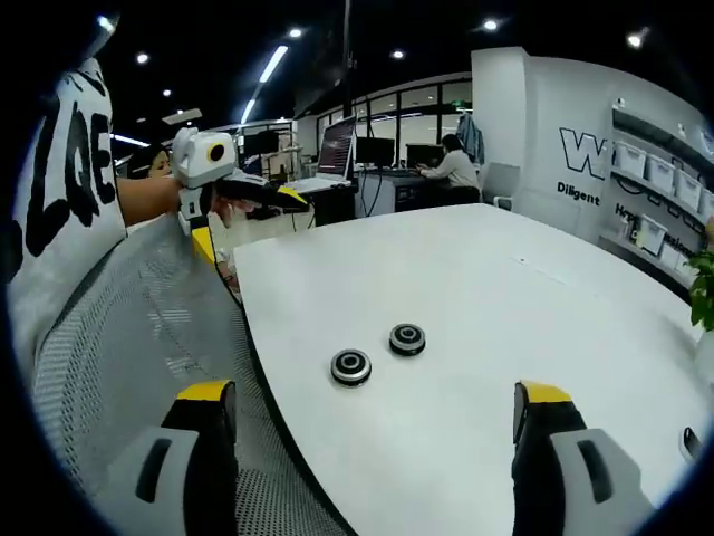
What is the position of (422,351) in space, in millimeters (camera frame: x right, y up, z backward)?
(67, -93, -272)

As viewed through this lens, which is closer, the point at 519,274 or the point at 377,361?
the point at 377,361

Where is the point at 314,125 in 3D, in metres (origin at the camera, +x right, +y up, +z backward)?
(-1.173, 3.277, -4.370)

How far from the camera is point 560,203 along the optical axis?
1046 millimetres

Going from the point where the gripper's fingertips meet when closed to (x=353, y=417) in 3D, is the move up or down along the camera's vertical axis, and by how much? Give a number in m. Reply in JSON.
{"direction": "down", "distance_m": 0.074}

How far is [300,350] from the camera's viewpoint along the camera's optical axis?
10.79 inches

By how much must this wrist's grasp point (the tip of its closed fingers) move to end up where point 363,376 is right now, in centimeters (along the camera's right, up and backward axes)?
(-0.8, -4.2, -9.9)

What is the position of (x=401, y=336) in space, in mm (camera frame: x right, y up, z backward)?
(40, -73, -270)

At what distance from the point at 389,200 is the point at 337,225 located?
5.157ft

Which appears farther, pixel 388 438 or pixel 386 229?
pixel 386 229

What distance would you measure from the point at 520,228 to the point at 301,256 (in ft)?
2.546

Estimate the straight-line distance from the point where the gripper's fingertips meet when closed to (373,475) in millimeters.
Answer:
105

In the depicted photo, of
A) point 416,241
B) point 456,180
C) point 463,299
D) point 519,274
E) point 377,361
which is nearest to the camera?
point 377,361

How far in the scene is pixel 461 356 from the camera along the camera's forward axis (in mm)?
260

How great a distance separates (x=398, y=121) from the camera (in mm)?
3499

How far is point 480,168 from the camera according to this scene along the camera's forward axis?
2064 mm

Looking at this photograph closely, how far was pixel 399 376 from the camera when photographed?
23.9cm

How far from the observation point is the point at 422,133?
327.1 cm

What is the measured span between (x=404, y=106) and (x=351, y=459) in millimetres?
4430

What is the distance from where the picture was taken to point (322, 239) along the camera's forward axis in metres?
0.604

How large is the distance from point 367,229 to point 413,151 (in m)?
2.932

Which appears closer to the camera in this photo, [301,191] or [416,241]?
[416,241]

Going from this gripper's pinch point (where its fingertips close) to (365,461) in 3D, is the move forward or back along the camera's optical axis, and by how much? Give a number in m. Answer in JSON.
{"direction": "forward", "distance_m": 0.029}

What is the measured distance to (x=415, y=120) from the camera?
326.8 cm

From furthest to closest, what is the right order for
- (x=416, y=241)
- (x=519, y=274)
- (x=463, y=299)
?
(x=416, y=241), (x=519, y=274), (x=463, y=299)

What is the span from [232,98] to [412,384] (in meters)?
4.880

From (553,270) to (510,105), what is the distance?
7.127 ft
